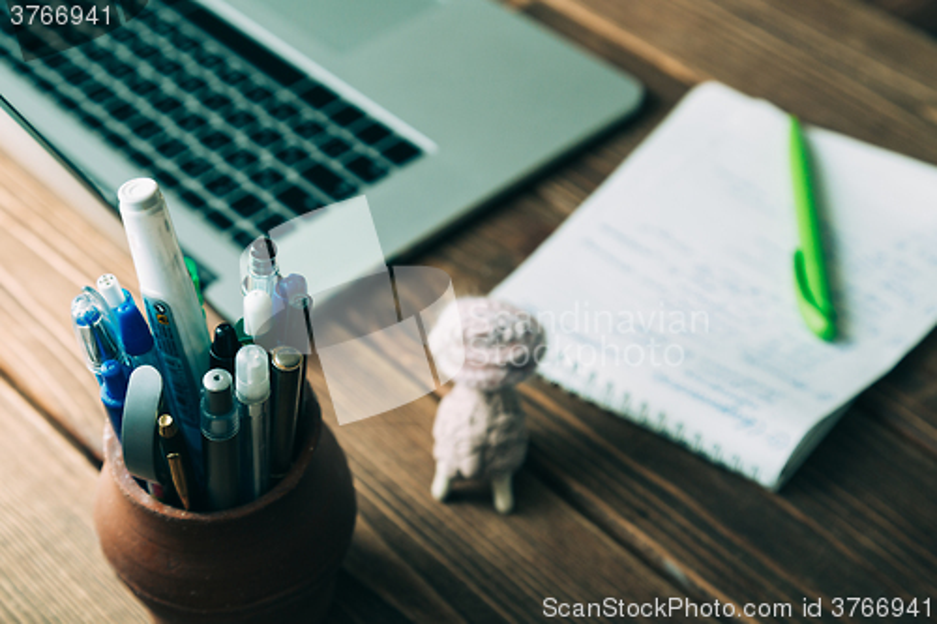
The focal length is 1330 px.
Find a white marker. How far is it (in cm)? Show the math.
Location: (167, 302)
Opposite edges: (137, 178), (201, 463)
Apparent size = sqrt((201 - 137)^2 + (463 - 178)^2) = 292 px
Physical size: about 9.7 cm
Distance = focal length * physical size / apparent size = 1330 * 9.7 / 292 = 44.2 cm
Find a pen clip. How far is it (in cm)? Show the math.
Location: (812, 304)
Opposite edges: (795, 252), (827, 340)
Apparent size = sqrt((827 - 795)^2 + (340 - 252)^2) = 94 px
Physical size: about 4.5 cm
Distance = focal length * physical size / apparent size = 1330 * 4.5 / 94 = 63.7 cm
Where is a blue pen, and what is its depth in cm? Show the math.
Location: (96, 330)
Opposite edges: (85, 287), (100, 381)
Apparent size = sqrt((100 - 85)^2 + (381 - 287)^2) = 95 px
Physical size: about 3.2 cm
Distance = focal length * physical size / apparent size = 1330 * 3.2 / 95 = 44.8 cm
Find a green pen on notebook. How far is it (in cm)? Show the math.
Location: (810, 246)
Opposite edges: (793, 117), (821, 338)
Apparent size = sqrt((821 - 793)^2 + (338 - 117)^2) = 223 px
Physical size: about 11.1 cm
Distance = focal length * physical size / apparent size = 1330 * 11.1 / 223 = 66.2 cm
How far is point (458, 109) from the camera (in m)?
0.725
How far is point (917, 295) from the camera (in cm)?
67.3
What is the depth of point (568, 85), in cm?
75.5
